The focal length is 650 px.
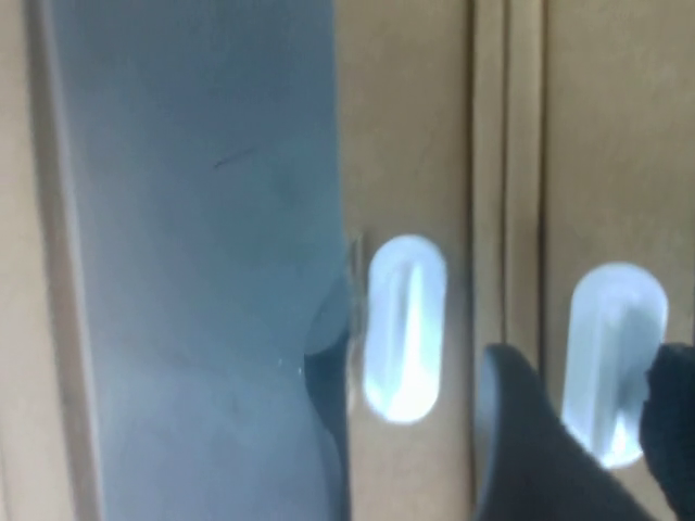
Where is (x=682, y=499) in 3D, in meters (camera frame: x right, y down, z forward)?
(0.054, 0.037, 0.105)

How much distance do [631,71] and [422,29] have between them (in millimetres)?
41

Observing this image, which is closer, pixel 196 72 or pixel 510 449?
pixel 510 449

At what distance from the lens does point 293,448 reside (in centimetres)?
17.2

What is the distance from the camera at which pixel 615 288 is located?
126 millimetres

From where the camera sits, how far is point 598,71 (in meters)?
0.125

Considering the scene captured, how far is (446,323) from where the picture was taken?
141 millimetres

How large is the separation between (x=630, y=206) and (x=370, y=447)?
0.077 meters

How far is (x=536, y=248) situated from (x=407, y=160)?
3.2 cm

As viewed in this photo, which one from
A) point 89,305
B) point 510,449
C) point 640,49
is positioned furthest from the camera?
point 89,305

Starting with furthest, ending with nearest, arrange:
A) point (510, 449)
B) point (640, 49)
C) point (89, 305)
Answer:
point (89, 305) > point (640, 49) > point (510, 449)

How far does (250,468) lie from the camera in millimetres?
177

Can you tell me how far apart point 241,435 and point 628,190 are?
11.2 centimetres

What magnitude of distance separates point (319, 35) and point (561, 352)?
0.088m

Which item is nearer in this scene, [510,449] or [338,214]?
[510,449]

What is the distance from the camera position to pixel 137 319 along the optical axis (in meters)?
0.178

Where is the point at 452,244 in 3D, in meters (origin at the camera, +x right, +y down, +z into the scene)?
(0.024, -0.005, 0.139)

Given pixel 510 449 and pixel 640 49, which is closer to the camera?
pixel 510 449

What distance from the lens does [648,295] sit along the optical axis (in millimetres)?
125

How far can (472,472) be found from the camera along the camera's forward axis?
0.222 ft

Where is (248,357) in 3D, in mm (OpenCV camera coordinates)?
(-24, 23, 171)

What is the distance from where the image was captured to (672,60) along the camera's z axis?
12.1 cm
